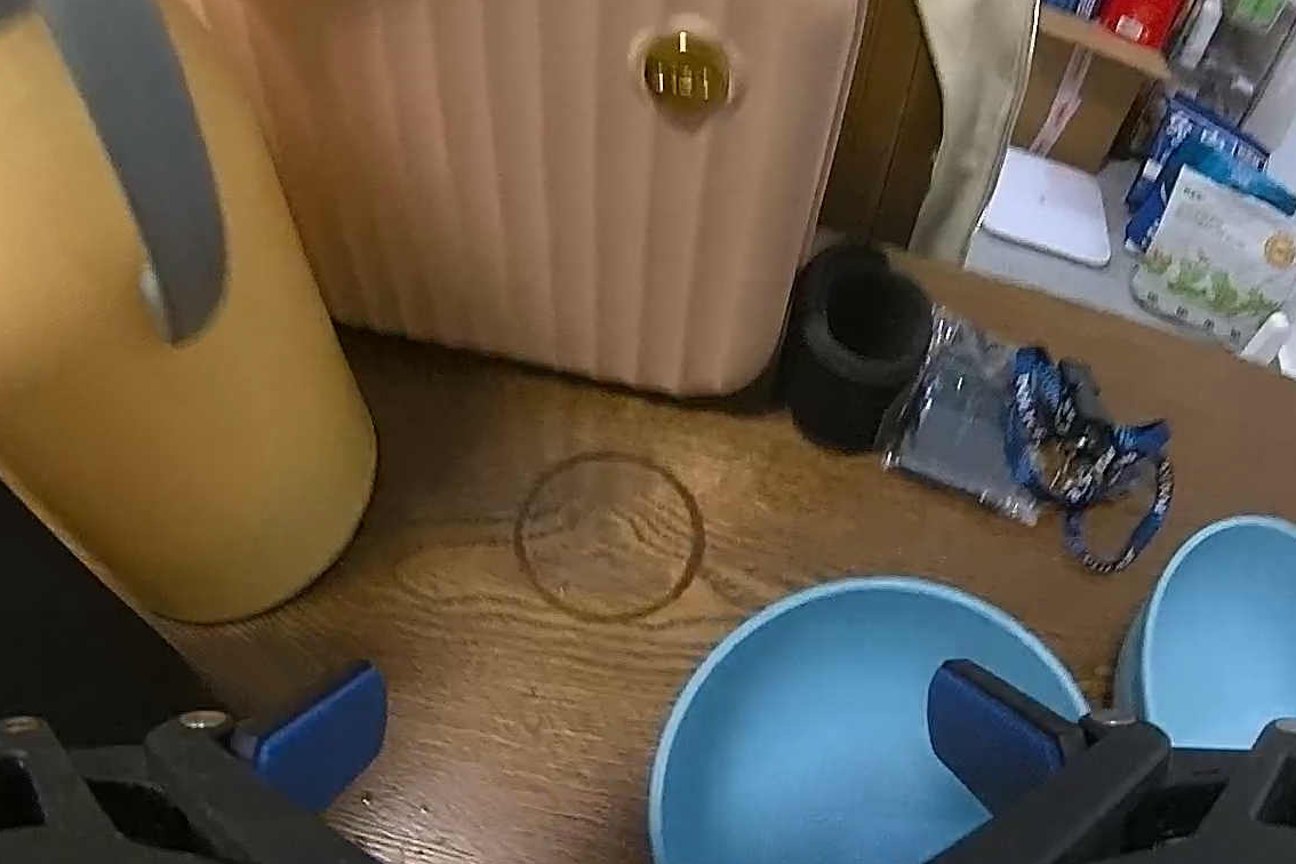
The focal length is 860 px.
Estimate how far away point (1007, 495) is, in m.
0.360
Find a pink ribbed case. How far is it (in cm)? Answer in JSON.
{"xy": [548, 118], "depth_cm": 25.2}
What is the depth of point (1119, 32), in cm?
134.8
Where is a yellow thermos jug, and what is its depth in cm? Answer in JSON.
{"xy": [81, 245], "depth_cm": 16.1}
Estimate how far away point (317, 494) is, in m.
0.304
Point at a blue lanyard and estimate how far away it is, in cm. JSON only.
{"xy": [1040, 428], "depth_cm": 36.8}
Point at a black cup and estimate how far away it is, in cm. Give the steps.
Pixel: (852, 348)
Endpoints: (822, 447), (882, 250)
Apparent size = √((882 − 822)² + (447 − 250)²) = 206 px
Actual size ≈ 8.9 cm
Depth = focal length × actual size / apparent size = 860 × 8.9 / 206 = 37.2 cm
